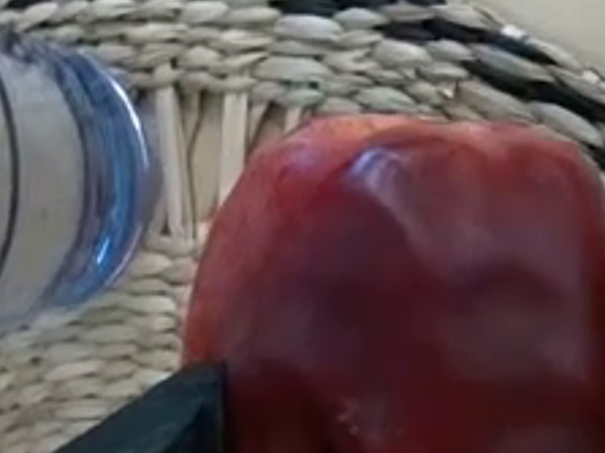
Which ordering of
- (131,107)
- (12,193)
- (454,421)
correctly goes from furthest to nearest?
1. (131,107)
2. (12,193)
3. (454,421)

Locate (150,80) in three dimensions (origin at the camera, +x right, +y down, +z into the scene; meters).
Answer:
(-0.032, -0.031, 0.194)

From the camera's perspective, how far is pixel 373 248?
9.4 cm

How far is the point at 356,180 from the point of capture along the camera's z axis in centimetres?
9.7

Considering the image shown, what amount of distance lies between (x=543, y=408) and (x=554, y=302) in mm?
11

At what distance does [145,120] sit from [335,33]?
0.162 ft

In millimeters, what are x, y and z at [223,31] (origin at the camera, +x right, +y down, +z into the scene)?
(-16, -40, 184)

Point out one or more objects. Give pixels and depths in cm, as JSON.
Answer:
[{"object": "glossy dark-red fruit", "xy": [411, 383], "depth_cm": 9.1}]

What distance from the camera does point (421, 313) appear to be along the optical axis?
0.09 m

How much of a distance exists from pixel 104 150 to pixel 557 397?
0.374 ft

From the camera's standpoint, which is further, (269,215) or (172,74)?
(172,74)

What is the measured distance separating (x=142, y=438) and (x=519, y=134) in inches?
2.13

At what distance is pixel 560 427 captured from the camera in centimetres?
9.2

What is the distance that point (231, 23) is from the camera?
183 millimetres

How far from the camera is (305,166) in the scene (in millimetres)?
101

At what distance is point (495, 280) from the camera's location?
0.09 metres

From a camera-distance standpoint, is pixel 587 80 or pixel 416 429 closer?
pixel 416 429

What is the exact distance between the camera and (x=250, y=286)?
10.1 cm
